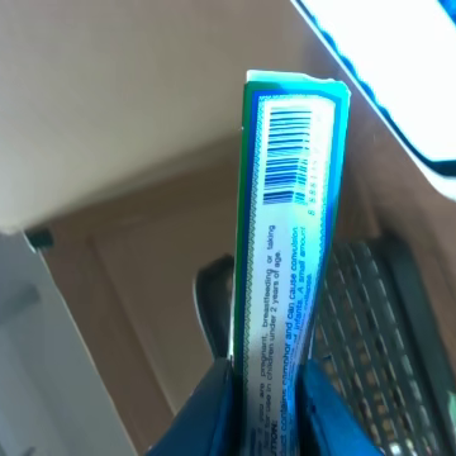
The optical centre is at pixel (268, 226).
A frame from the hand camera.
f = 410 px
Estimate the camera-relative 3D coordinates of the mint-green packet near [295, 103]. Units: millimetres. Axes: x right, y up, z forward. 5, 22, 73
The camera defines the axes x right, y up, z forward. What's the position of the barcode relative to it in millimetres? 4, 16, 74
